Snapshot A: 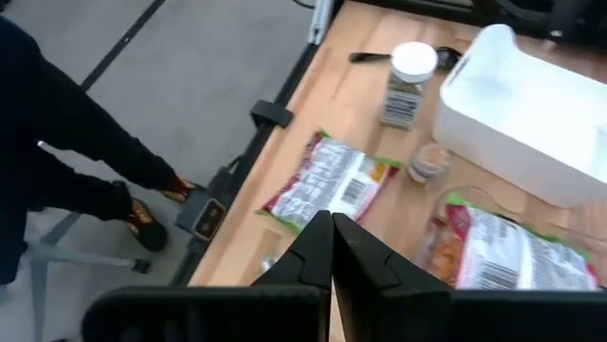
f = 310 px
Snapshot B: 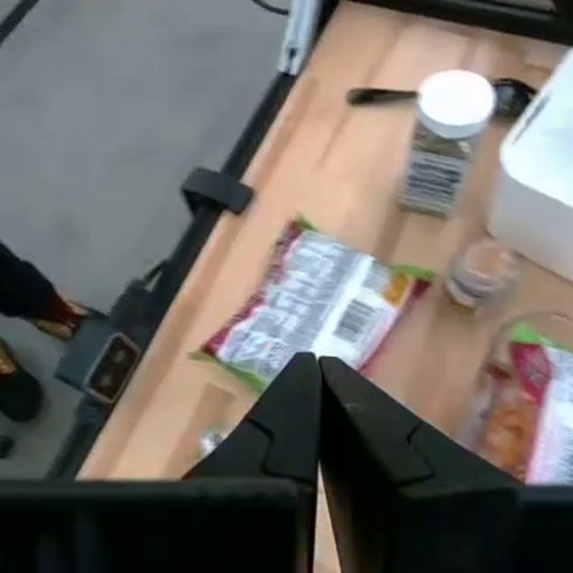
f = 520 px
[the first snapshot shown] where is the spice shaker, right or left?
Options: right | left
right

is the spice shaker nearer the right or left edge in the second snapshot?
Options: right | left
right

